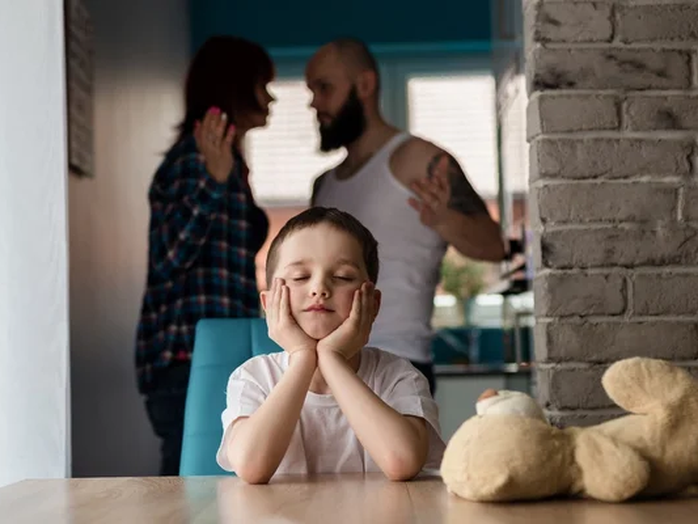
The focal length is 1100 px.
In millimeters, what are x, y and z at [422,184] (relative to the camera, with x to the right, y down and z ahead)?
(205, -218, 3090)

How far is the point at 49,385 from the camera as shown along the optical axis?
204 cm

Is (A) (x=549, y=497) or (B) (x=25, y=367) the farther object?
(B) (x=25, y=367)

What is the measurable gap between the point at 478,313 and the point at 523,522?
467 centimetres

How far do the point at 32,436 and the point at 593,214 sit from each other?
3.53 ft

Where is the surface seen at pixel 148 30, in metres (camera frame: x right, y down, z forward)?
(-0.80, -0.92, 4.39)

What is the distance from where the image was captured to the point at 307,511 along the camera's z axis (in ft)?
3.32

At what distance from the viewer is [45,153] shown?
6.68ft

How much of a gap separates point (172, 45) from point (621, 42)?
3344 millimetres

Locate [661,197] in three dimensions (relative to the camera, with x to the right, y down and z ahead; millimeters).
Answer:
(531, -110, 1873)

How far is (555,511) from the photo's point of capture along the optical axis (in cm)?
96

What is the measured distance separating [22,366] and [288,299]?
75 centimetres

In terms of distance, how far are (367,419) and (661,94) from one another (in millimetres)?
883

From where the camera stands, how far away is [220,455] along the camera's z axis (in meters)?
1.53

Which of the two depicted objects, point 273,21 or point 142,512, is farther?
point 273,21

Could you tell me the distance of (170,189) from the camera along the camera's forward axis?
3397 millimetres

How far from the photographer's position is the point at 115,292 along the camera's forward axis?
3817 mm

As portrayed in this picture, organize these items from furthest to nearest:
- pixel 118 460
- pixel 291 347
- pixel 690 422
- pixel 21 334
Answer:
1. pixel 118 460
2. pixel 21 334
3. pixel 291 347
4. pixel 690 422

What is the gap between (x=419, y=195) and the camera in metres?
3.08

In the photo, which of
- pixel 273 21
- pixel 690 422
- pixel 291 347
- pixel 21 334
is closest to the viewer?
pixel 690 422

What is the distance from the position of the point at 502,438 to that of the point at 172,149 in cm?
263

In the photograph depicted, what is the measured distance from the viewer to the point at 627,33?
1.89m

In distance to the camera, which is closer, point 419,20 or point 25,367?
point 25,367
